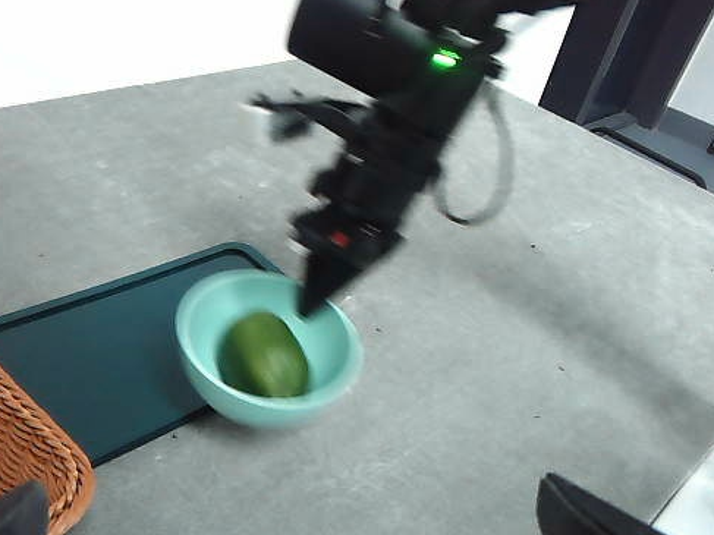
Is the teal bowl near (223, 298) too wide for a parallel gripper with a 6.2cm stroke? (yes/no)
Yes
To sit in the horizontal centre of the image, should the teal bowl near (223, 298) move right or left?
right
